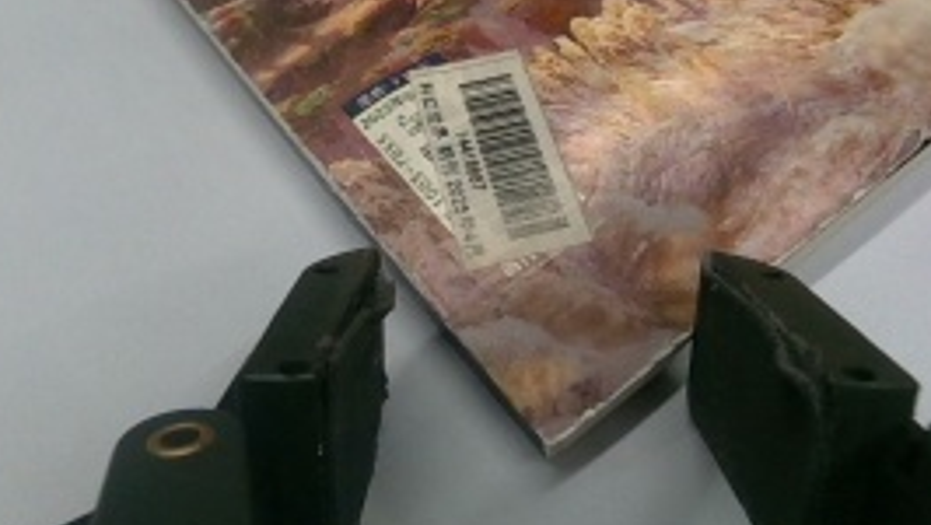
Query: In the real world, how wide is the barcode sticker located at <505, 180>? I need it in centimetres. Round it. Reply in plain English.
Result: The barcode sticker located at <505, 180> is roughly 2 cm across.
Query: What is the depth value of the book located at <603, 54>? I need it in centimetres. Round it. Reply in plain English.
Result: The camera is separated from the book located at <603, 54> by 13 cm.
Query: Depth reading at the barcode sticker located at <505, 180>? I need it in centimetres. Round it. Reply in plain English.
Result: Seen from the camera, the barcode sticker located at <505, 180> lies at a depth of 12 cm.
